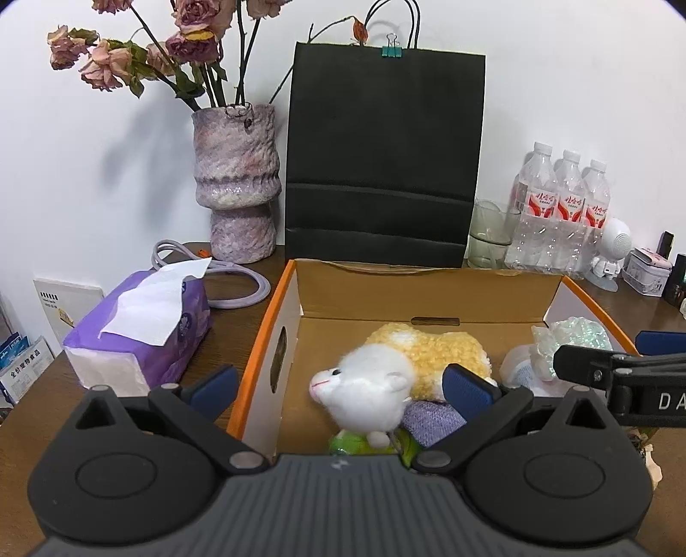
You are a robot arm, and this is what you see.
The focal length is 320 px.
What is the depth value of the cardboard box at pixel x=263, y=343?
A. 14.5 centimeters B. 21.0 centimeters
B

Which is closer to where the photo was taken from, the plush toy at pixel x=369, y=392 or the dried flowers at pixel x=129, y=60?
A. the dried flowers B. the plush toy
B

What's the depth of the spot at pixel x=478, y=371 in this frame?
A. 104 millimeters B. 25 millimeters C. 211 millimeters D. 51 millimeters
C

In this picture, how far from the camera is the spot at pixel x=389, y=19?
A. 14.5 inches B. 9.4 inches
A

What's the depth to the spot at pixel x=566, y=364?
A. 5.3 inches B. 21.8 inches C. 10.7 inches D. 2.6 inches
A

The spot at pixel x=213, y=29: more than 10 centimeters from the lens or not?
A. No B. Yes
B

